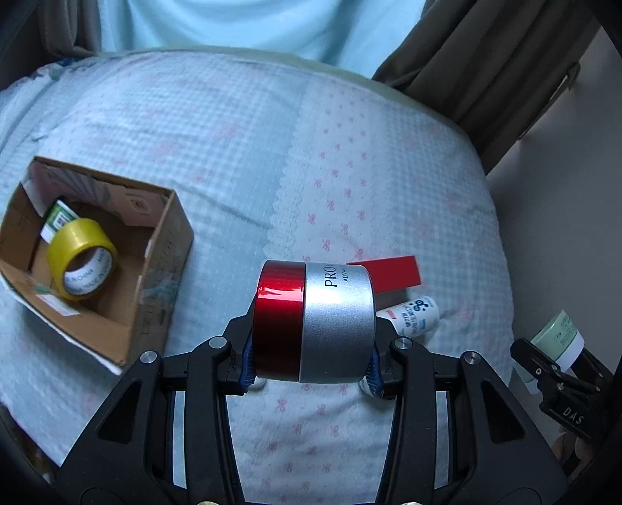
What's the distance to the white bottle near [412, 317] from the camera position?
(1) 25.1 cm (2) 15.7 cm
=> (1)
If I'm looking through this camera, how far away is the open cardboard box near [156, 272]?
(1) 27.7 cm (2) 11.4 cm (3) 43.1 cm (4) 17.8 cm
=> (4)
How much farther than the point at [386, 331] is the point at [313, 165] from the camera?
(1) 55.9 cm (2) 5.8 cm (3) 26.3 cm (4) 12.4 cm
=> (3)
What's the depth to the point at [458, 202]?
(1) 40.6 cm (2) 25.6 cm
=> (1)
Need depth of the point at [438, 89] from the camera.
(1) 106.3 cm (2) 50.7 cm
=> (2)
Of the bow-patterned bedspread near [350, 175] and the point at [258, 232], which lies nearer to the camera?
(1) the point at [258, 232] (2) the bow-patterned bedspread near [350, 175]
=> (1)
